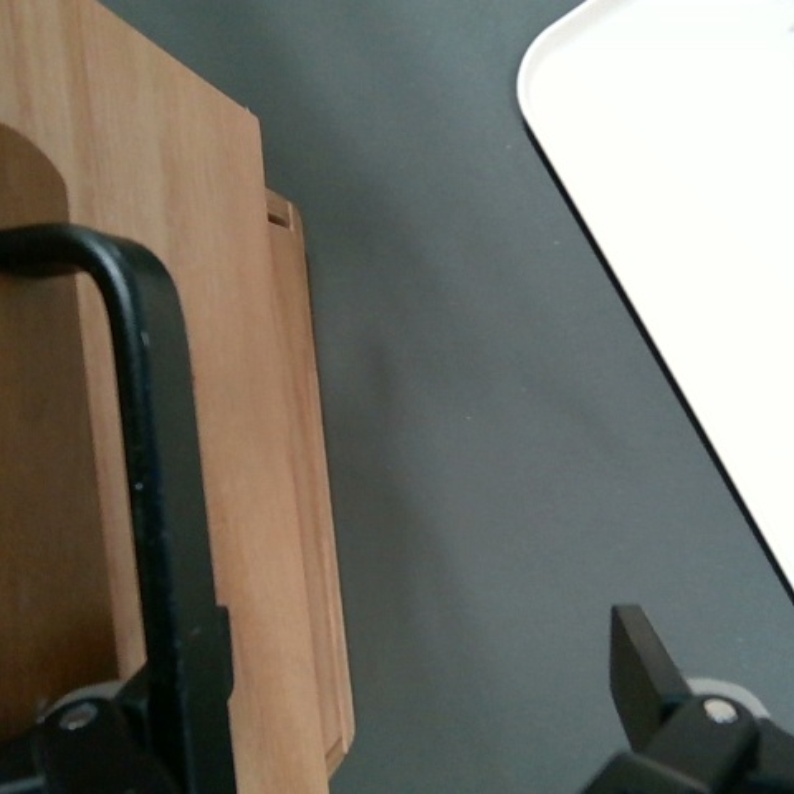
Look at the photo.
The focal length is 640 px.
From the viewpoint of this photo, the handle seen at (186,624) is 11.4 cm away.
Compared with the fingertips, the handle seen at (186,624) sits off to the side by 3.9 cm left.
